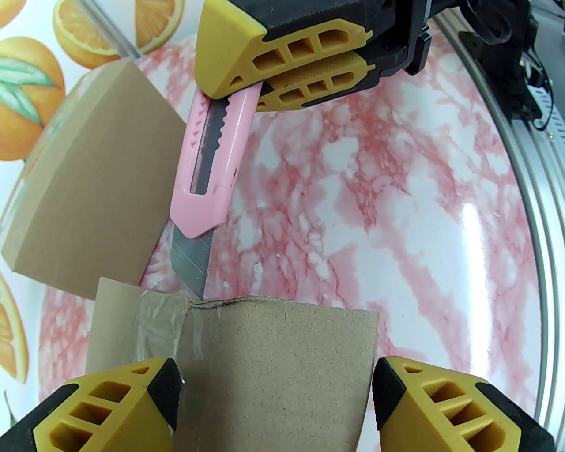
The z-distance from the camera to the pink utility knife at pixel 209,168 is 11 cm.
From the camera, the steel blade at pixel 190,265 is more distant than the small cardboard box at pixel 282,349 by 2 cm.
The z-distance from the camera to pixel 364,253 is 26 cm.
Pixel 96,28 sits 50 cm from the camera.
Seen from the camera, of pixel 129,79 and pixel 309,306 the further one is pixel 129,79.
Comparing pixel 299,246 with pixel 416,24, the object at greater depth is pixel 299,246.
